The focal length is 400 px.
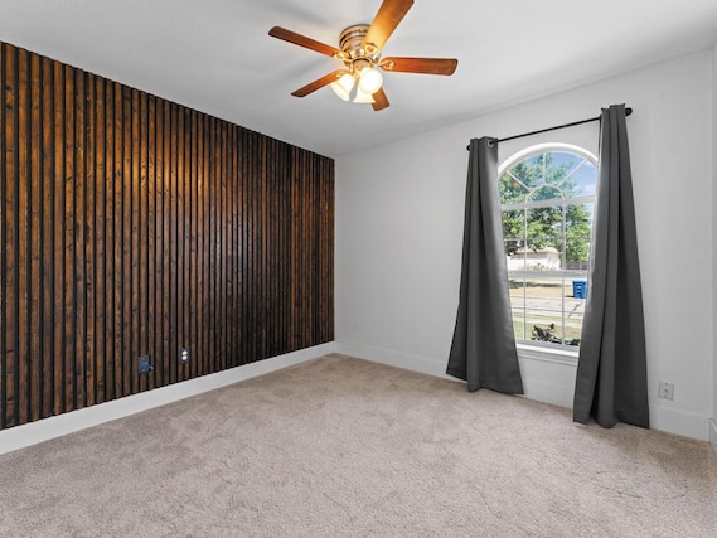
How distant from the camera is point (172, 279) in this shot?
318 cm

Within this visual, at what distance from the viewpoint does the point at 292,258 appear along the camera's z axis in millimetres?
4262

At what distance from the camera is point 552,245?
3.33 m

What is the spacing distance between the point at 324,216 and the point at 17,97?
2.84m

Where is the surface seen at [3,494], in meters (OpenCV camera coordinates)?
(-1.78, 1.13, 1.96)

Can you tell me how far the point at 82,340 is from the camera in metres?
2.68

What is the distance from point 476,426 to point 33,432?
2.85m

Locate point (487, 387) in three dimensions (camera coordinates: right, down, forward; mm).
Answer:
(1089, 1007, 3428)

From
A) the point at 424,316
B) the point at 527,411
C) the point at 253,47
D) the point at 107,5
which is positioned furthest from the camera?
the point at 424,316

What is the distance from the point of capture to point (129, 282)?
115 inches

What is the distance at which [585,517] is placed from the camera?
74.9 inches

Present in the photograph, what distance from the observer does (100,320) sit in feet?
9.09

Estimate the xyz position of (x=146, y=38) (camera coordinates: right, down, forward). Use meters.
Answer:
(-1.26, -1.37, 2.35)

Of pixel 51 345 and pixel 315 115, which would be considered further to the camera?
pixel 315 115

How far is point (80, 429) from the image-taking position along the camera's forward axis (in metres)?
2.63

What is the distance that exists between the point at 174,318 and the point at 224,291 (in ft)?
1.66

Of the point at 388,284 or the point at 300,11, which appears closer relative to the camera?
the point at 300,11

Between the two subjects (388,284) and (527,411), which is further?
(388,284)

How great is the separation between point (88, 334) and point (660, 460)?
3.67m

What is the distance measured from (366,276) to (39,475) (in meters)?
3.13

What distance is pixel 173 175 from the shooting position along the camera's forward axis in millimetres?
3174

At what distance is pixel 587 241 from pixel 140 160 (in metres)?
3.48

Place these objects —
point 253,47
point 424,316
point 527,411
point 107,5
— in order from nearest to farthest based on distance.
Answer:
1. point 107,5
2. point 253,47
3. point 527,411
4. point 424,316
